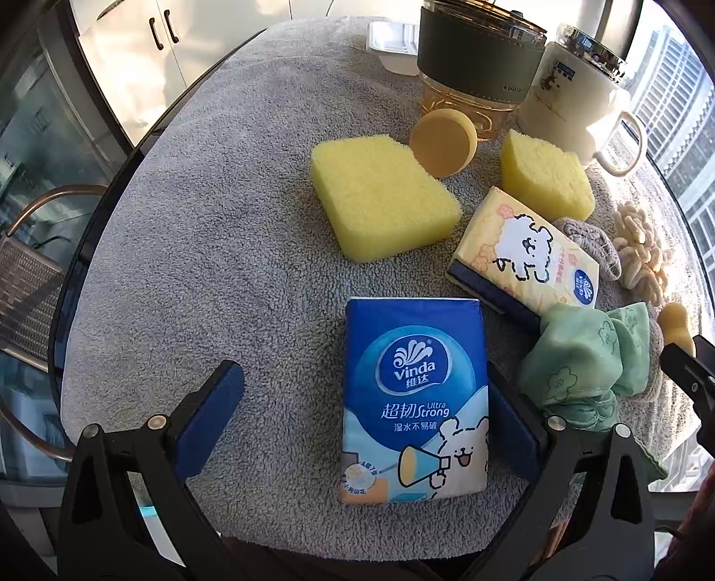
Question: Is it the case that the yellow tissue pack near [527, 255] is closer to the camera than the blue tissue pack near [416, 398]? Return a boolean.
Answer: false

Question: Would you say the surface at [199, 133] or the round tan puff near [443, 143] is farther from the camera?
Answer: That's the surface at [199, 133].

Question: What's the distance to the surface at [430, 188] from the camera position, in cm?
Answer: About 12.0cm.

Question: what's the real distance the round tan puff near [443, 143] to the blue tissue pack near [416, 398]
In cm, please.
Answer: Close to 12.8cm.

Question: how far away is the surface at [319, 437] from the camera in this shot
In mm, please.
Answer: Estimated at 100mm.

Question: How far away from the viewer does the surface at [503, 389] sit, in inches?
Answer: Maybe 3.2in.

